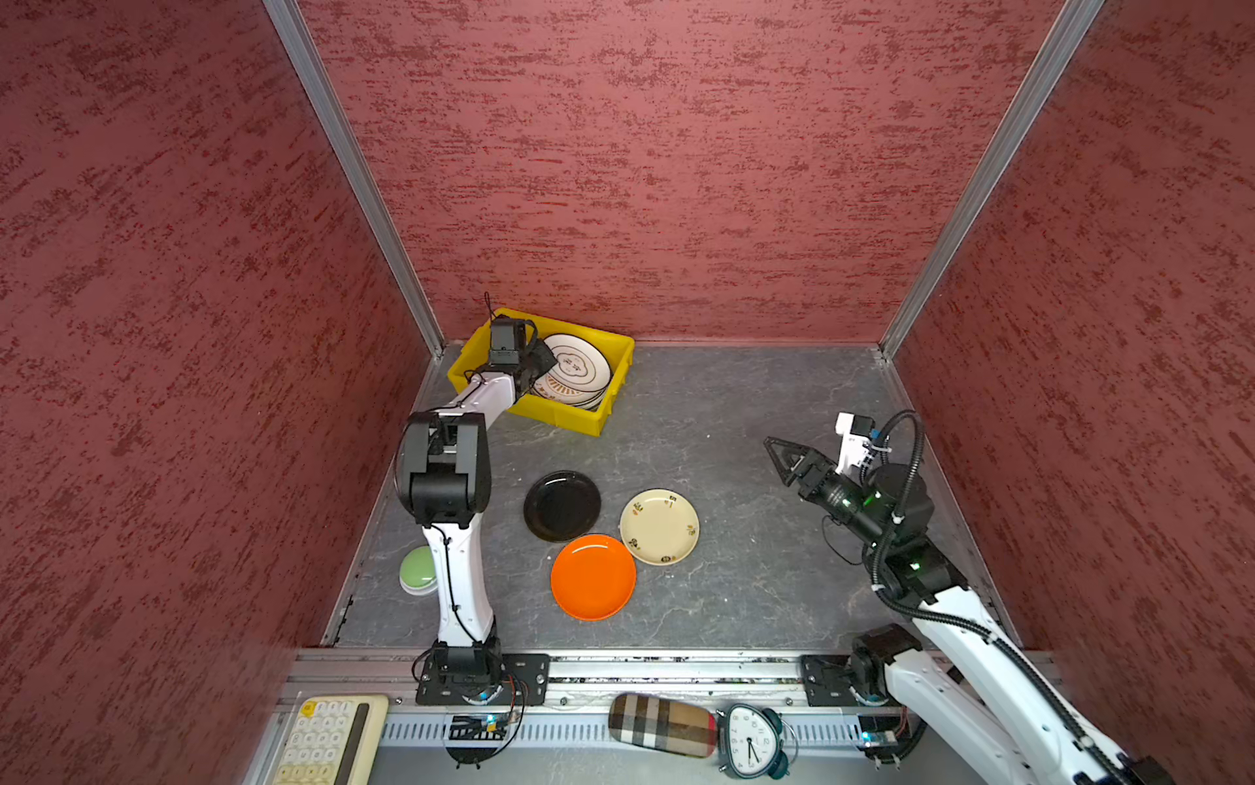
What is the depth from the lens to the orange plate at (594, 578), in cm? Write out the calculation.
Opposite edges: (563, 547), (624, 608)
Real span ≈ 15.6 cm
Apparent span = √((624 − 563)² + (608 − 547)²) = 86 px
Focal length ≈ 470 px
Depth = focal length × real span / apparent span = 470 × 15.6 / 86 = 85.3 cm
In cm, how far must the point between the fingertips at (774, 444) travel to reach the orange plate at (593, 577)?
40.1
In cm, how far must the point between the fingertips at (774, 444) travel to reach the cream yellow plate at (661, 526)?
29.9
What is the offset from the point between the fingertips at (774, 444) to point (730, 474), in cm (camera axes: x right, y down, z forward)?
-2.3, 9.4, 25.4
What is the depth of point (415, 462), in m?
0.582
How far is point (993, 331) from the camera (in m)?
0.925
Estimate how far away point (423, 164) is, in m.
0.925
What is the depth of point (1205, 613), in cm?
56.9
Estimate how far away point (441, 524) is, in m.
0.589
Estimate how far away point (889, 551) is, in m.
0.579
